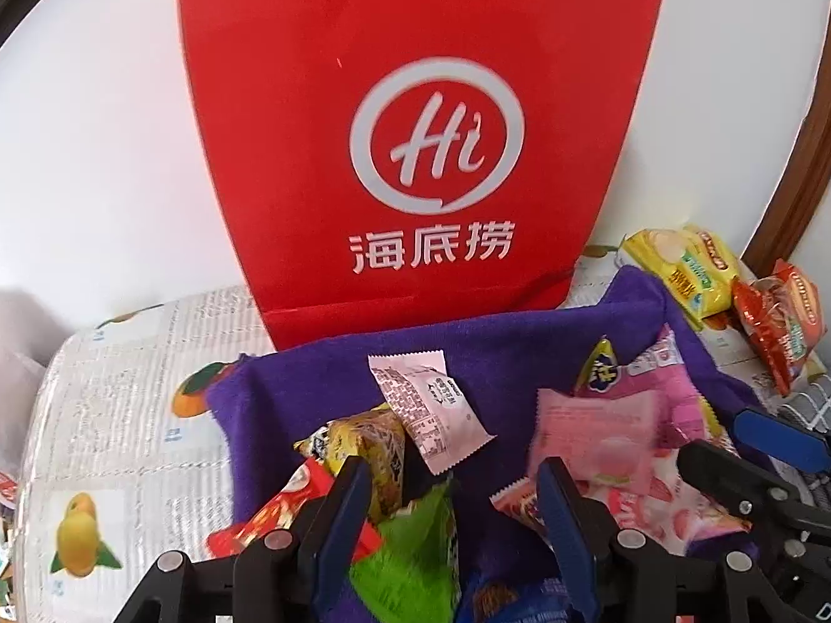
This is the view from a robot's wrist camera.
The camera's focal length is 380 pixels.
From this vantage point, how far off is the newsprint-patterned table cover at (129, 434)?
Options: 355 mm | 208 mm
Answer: 208 mm
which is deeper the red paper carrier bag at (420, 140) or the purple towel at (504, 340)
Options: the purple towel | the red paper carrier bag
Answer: the purple towel
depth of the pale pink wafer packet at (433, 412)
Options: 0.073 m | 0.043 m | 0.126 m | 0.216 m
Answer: 0.216 m
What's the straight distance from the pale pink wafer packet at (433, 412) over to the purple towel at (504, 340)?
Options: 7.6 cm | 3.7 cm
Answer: 7.6 cm
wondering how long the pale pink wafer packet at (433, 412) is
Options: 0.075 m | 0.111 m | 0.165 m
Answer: 0.075 m
